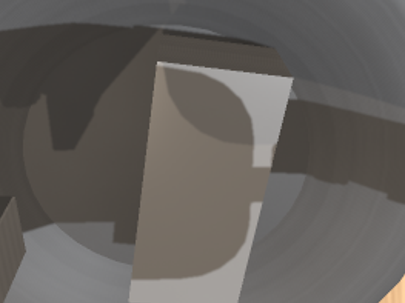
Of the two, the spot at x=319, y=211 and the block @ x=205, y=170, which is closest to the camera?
the block @ x=205, y=170
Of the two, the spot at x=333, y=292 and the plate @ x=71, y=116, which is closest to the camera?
the plate @ x=71, y=116
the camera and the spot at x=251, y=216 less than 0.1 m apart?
no
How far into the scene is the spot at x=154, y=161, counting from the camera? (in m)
approximately 0.112 m
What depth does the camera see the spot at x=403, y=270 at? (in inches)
approximately 5.7 in
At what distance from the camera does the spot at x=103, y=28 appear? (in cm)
approximately 11.4 cm
